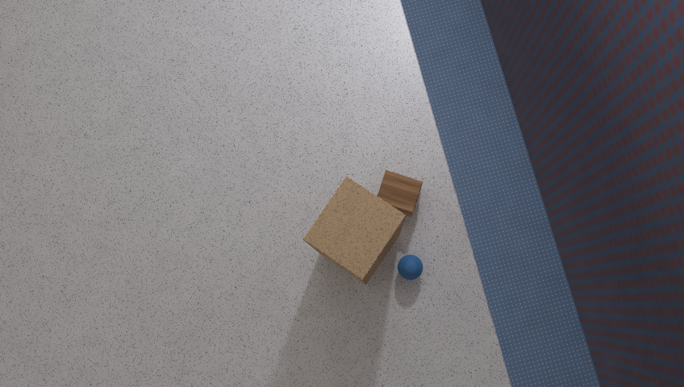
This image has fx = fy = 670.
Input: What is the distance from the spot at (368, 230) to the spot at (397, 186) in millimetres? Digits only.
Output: 219
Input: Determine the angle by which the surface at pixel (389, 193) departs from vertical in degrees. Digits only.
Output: 90
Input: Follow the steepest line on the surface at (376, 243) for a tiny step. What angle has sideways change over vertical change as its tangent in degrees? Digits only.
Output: 90
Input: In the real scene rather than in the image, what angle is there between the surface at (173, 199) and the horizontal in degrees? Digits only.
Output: 0
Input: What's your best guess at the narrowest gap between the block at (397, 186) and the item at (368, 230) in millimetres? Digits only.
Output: 18
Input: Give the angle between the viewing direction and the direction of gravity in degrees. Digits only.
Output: 10
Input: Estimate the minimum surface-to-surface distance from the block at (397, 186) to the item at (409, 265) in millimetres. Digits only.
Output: 62
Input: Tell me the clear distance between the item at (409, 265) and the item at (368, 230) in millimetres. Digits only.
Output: 22
